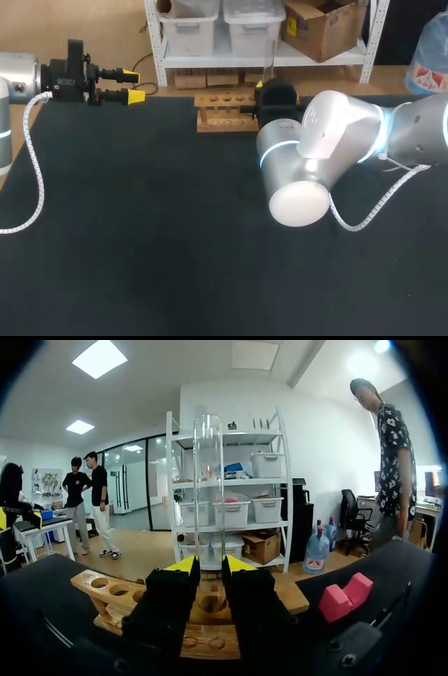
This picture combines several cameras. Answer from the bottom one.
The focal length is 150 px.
What's the length of the vector from the point at (295, 441) to the wooden rack @ (106, 592) in cm? -> 213.7 centimeters
If I'm looking through this camera, how far away is the point at (304, 447) in cm? -> 162.1 centimeters
what's the real distance the point at (288, 601) to the point at (304, 447)
Use cm. -> 208.5 centimeters
Which is farther away in this picture, the point at (222, 599) or the point at (177, 580)? -> the point at (222, 599)
Which is closest to the camera between the wooden rack @ (106, 592) and the point at (273, 538)? -> the wooden rack @ (106, 592)
Looking at this photo, what's the depth of the point at (295, 441) in cm? -> 162.9 centimeters
